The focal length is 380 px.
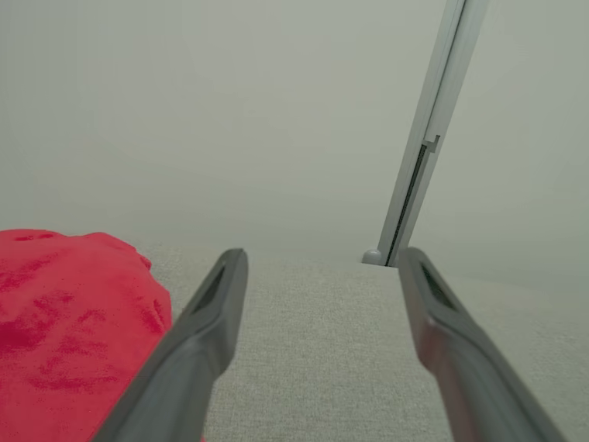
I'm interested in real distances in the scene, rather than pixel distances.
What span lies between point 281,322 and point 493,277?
0.69 m

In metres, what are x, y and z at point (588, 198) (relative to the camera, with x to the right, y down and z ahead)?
(0.623, -0.050, 0.746)

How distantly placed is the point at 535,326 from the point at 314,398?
0.28m

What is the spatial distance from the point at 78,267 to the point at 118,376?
8.3 centimetres

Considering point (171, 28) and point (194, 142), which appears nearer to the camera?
point (171, 28)

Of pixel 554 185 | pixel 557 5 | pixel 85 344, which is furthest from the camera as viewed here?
pixel 554 185

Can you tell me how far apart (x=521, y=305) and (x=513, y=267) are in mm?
450

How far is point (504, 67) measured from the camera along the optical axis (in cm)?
65.7

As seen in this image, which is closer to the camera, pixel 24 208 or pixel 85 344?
pixel 85 344

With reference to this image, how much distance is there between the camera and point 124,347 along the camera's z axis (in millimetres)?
239

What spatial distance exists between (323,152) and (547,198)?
18.93 inches

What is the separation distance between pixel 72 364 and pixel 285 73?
22.50 inches

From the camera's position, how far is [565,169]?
28.54 inches

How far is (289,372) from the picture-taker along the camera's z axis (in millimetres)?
274

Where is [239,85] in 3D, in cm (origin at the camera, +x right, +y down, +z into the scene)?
(-9.5, -23.7, 68.1)

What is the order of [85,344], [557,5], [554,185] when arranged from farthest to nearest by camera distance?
[554,185]
[557,5]
[85,344]

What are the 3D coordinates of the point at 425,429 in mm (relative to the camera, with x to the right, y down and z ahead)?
(87, 138, 240)

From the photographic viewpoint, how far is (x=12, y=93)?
690mm

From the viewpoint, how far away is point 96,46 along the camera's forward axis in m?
0.66

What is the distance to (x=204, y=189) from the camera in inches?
29.82

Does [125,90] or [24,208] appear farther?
[24,208]

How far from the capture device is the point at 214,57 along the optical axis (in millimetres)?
664

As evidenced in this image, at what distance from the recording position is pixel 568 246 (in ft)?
2.60
